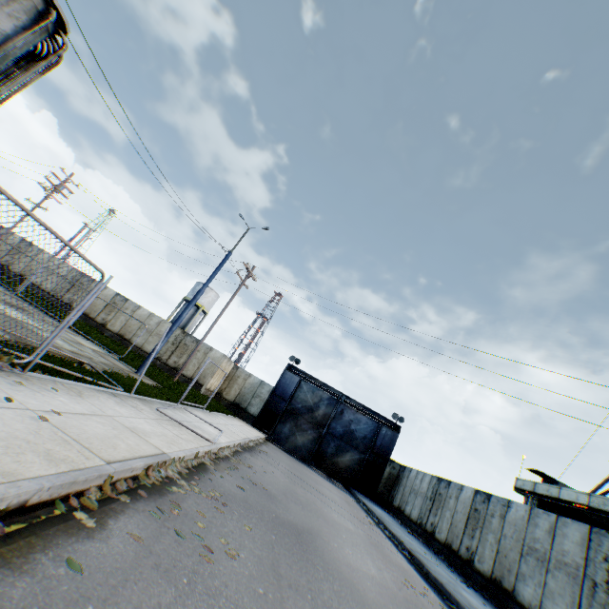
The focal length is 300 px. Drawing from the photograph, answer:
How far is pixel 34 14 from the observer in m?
6.52

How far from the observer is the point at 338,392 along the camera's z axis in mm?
27047

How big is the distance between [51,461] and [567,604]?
13031 mm

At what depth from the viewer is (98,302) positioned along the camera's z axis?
2573 cm

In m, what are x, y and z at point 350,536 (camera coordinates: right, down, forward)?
(1.34, 6.74, 8.86)

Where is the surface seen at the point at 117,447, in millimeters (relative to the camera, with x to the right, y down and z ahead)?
(-2806, 2149, 4570)

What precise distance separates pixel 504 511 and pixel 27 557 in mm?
15473

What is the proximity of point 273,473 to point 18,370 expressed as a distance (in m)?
8.87

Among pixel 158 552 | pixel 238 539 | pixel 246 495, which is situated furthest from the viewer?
pixel 246 495

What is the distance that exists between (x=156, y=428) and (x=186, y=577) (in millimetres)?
4460

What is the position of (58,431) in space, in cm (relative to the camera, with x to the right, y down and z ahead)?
(-320, 165, 396)

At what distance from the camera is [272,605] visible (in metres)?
3.42

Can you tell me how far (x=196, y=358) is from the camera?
79.3 ft

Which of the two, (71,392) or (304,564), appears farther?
(71,392)

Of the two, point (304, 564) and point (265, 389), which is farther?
point (265, 389)

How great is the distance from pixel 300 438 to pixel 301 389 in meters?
3.91

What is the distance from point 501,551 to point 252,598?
12.7 meters

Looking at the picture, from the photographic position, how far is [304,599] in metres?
3.95

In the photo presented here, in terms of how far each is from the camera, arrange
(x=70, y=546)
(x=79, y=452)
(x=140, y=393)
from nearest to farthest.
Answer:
(x=70, y=546) < (x=79, y=452) < (x=140, y=393)

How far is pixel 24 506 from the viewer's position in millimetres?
2652

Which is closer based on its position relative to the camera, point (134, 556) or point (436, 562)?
point (134, 556)

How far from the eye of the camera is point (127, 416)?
6.50 metres

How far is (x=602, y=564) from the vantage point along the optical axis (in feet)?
26.6
